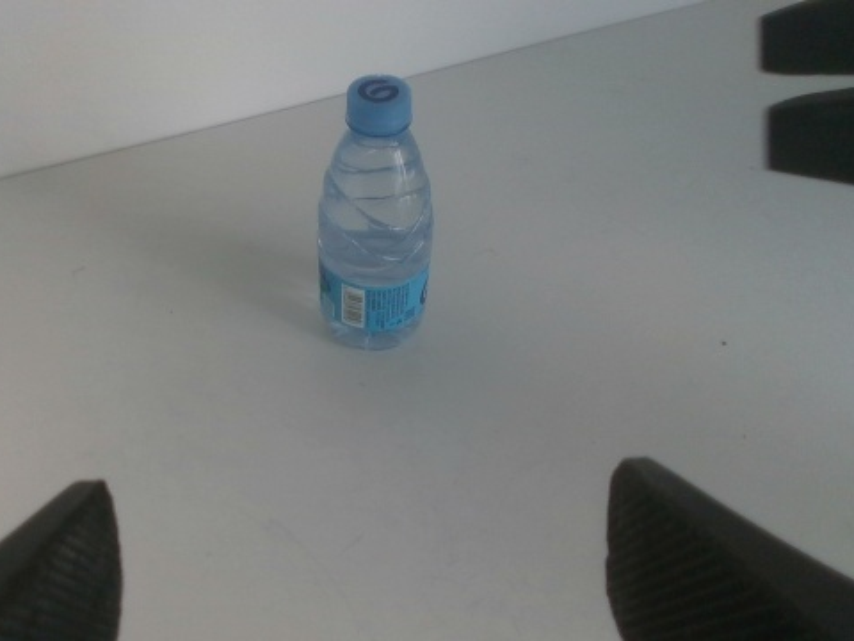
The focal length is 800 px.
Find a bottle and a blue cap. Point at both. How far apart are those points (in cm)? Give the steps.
Bottle: pixel (374, 210), depth ≈ 40.5 cm
Blue cap: pixel (378, 100), depth ≈ 37.9 cm
Difference across the image ≈ 4.8 cm
Depth difference = 40.5 - 37.9 = 2.6 cm
Total distance = √(difference across the image² + depth difference²) = √(4.8² + 2.6²) = 5.5 cm
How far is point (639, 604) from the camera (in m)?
0.109
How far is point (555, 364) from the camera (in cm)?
47.7
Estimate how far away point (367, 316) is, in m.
0.456
